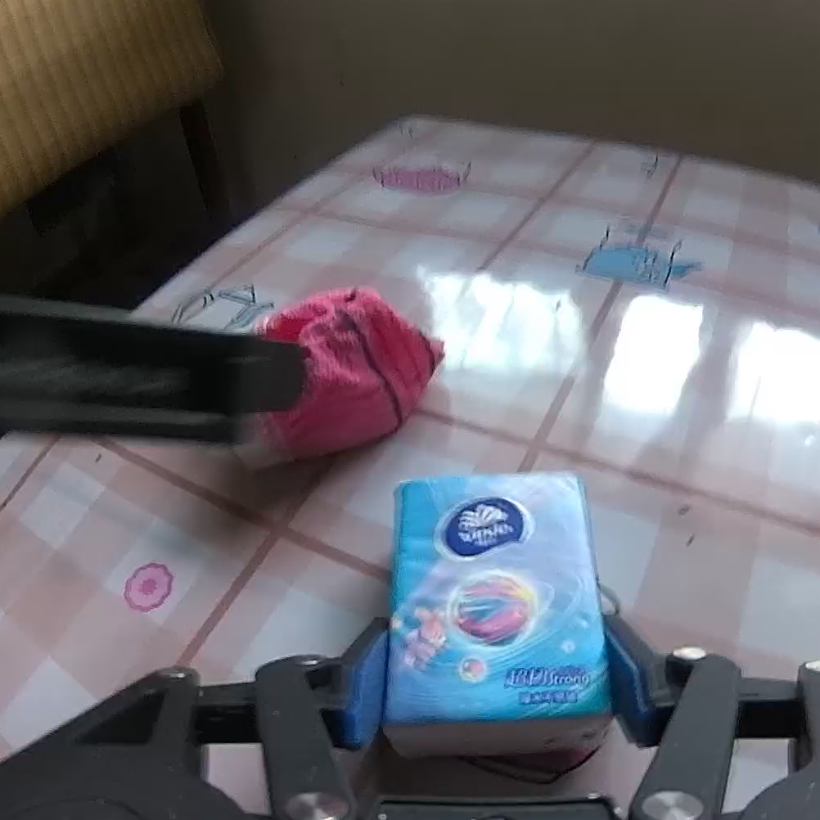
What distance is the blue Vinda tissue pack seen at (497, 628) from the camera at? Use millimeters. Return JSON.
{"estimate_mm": 118}
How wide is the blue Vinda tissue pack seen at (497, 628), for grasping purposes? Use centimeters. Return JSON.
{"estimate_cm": 4.2}
